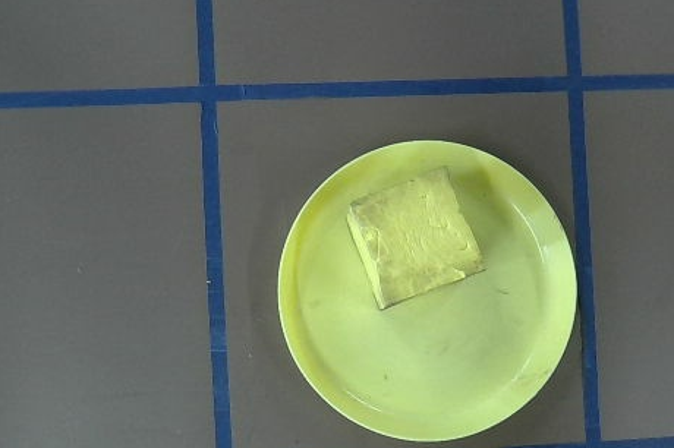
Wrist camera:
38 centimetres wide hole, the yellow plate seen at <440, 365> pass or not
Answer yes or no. yes
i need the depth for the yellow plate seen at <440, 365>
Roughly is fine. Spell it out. forty-three centimetres
